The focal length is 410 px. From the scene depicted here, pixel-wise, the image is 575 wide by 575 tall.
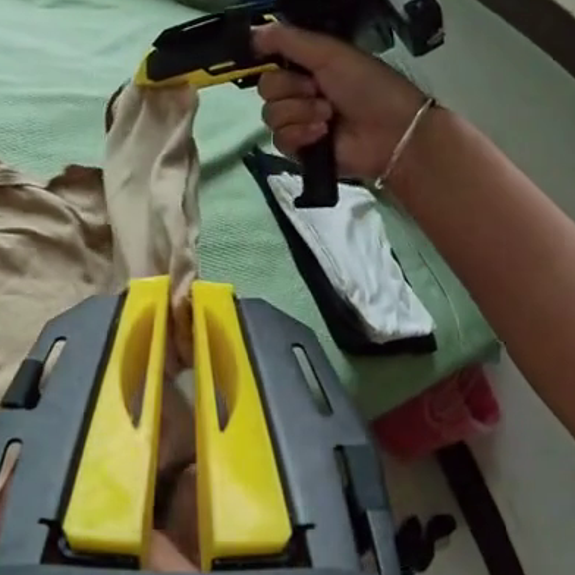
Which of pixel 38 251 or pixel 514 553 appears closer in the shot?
pixel 38 251

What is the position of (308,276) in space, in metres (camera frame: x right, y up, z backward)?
(0.031, 0.016, -0.602)

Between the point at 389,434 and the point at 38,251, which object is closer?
the point at 38,251

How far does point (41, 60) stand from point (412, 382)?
0.86 metres

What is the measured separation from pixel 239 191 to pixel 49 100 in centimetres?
32.6

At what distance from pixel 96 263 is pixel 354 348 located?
35.6 centimetres

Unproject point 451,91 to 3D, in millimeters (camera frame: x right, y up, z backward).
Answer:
(594, 666, -1314)

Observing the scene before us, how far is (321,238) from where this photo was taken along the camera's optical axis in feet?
2.06

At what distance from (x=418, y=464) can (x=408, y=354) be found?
893 mm

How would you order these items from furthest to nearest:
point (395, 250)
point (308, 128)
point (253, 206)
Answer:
point (395, 250), point (253, 206), point (308, 128)

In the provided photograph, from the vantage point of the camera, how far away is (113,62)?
71.2cm

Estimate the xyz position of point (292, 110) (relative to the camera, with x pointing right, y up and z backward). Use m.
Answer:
(0.007, 0.111, -0.250)

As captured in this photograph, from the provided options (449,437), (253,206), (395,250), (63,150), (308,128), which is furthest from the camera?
(449,437)

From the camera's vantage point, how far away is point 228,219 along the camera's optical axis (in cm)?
57.0

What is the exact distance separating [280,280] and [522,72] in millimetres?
1206

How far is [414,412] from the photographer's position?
1.21 m

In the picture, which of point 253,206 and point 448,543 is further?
point 448,543

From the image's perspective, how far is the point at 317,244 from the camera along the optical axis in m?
0.62

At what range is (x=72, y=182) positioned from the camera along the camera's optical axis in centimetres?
42.6

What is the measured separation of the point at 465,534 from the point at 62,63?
1837 millimetres

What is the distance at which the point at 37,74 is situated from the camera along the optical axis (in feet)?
1.75

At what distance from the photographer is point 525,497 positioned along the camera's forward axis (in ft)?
4.01

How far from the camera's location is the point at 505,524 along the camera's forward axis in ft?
4.15
